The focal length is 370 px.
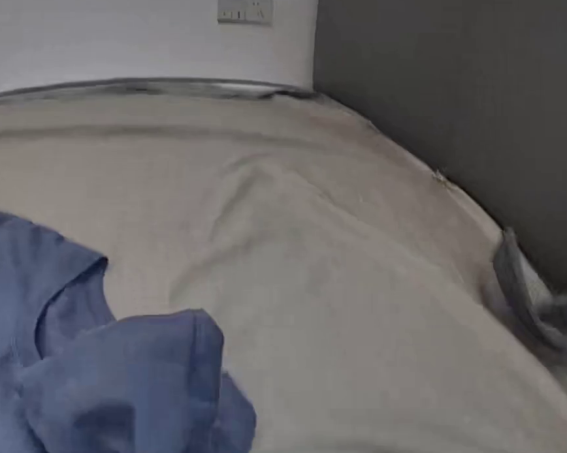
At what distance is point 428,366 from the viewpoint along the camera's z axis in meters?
0.308

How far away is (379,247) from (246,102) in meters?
0.661

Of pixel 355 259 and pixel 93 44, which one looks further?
pixel 93 44

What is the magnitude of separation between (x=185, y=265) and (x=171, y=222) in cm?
8.0

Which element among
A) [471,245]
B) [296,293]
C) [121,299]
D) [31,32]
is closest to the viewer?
[121,299]

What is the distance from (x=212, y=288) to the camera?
32.4 cm

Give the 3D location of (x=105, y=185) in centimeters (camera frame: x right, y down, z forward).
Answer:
(-22.9, -6.2, 45.7)

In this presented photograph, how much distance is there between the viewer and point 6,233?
31.0cm

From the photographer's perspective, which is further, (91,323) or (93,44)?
(93,44)

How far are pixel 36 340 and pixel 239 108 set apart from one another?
785 mm

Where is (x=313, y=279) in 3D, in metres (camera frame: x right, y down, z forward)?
(0.030, 0.051, 0.370)

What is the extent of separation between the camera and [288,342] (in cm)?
29.3

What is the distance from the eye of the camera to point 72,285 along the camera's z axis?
28.1 cm

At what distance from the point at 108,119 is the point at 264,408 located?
0.679 metres

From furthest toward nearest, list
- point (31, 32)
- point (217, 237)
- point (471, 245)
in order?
point (31, 32) → point (471, 245) → point (217, 237)

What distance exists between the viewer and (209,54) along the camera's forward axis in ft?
4.101

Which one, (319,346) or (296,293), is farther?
(296,293)

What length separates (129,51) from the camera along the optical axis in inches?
45.41

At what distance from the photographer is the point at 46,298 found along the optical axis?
25.5cm

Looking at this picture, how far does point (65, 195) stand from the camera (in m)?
0.423

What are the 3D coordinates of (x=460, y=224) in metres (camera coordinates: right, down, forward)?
(0.290, -0.019, 0.585)

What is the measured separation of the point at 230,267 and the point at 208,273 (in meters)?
0.025

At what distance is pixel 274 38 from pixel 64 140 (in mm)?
944
